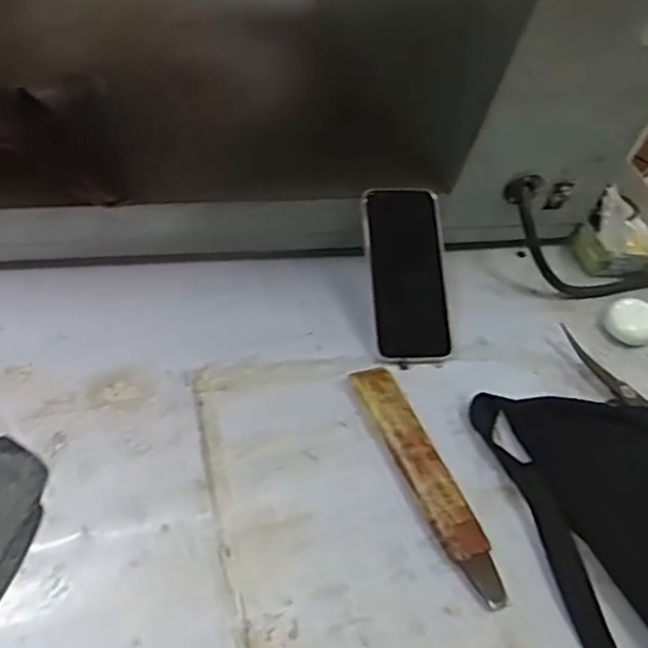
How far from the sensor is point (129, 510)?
19.47 inches

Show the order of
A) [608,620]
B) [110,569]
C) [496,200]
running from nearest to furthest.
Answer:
[110,569]
[608,620]
[496,200]

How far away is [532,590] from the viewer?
536 mm

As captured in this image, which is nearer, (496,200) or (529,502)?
(529,502)

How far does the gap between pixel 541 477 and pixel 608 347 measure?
0.188 metres

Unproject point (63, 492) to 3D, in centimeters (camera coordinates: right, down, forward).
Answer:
(-19.8, 12.4, 48.7)

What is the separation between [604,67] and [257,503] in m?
0.494

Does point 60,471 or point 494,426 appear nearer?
point 60,471

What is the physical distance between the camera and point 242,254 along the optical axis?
0.646 metres

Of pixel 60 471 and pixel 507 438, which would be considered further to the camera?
pixel 507 438

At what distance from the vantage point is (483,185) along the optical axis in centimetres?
71.2

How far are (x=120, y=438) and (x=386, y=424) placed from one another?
0.716 ft

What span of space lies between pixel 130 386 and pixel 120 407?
0.020 meters

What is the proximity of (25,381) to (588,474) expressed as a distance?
0.451m

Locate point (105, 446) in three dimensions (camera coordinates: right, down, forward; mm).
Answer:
(-177, 95, 517)

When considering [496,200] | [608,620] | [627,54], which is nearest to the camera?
[608,620]

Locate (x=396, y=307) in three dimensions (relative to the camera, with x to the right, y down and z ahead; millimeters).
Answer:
(62, -21, 635)

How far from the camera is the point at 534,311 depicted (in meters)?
0.711

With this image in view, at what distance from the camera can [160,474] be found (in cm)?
51.6

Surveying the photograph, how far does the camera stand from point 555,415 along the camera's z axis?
588mm

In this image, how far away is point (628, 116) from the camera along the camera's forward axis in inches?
25.45

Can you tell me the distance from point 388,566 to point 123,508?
0.195m

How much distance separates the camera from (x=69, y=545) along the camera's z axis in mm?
469
